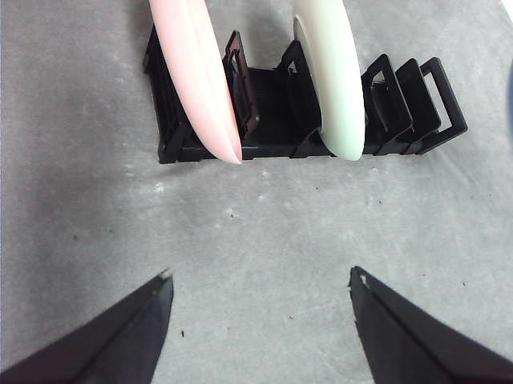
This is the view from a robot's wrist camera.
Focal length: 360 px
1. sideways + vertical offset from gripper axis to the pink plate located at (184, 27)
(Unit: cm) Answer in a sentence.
To center the pink plate located at (184, 27) on the tool axis, the gripper moves 5.2 centimetres left and 8.8 centimetres up.
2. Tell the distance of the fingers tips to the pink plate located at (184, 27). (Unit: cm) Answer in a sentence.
The pink plate located at (184, 27) lies roughly 18.7 centimetres from the fingertips.
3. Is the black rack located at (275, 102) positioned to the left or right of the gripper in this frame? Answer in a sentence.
In this image, the black rack located at (275, 102) sits on the gripper's right.
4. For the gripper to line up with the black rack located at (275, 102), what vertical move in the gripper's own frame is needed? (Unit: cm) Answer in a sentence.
To bring the jaws onto the black rack located at (275, 102) vertically in the wrist view, the gripper should travel 1.8 centimetres up.
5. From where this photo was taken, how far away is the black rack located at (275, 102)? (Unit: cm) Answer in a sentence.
In this image, the depth of the black rack located at (275, 102) is roughly 45.9 centimetres.
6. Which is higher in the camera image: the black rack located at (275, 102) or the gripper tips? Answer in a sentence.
In the camera image, the black rack located at (275, 102) appears higher than the gripper tips.
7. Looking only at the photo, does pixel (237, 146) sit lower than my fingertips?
No.
